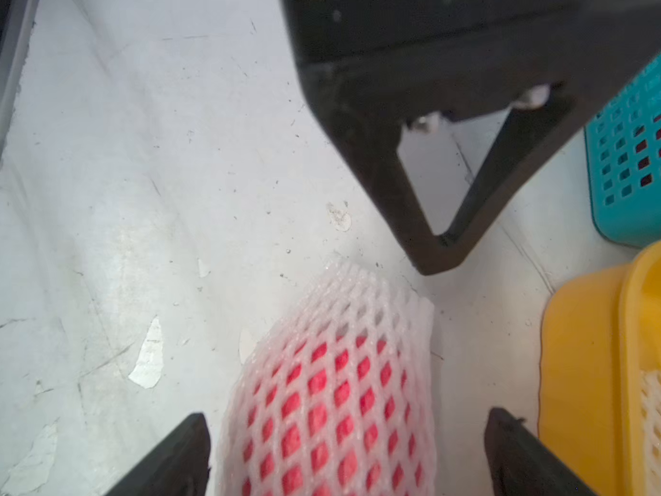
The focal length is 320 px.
excess range of the spot at pixel (103, 210) relative to the spot at pixel (236, 427) = 7.1 centimeters
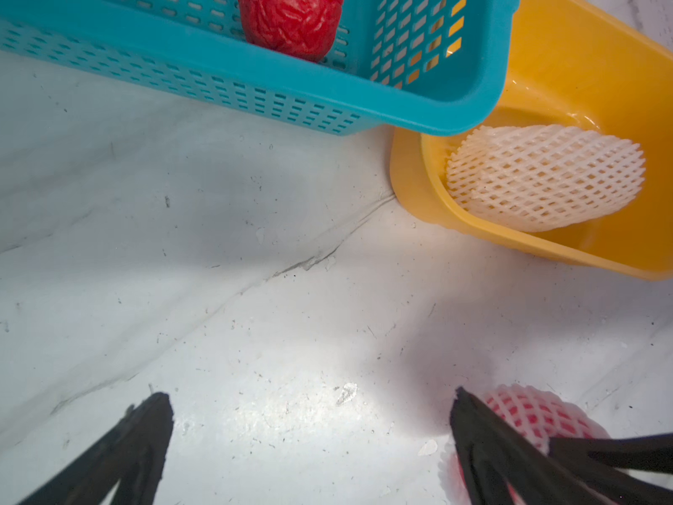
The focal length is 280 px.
excess range of the spot at pixel (354, 164) relative to the spot at pixel (452, 46) = 7.1 centimeters
